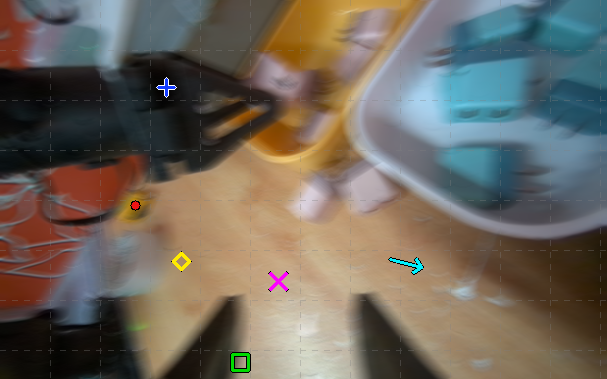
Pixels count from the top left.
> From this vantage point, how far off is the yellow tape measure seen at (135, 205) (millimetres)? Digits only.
417
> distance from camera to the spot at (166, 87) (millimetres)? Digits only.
136
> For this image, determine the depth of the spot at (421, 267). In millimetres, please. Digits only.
185
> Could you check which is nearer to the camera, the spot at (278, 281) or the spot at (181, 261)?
spot at (278, 281)
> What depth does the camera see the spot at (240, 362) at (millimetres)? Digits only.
240
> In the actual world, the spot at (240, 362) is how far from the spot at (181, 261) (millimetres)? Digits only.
167
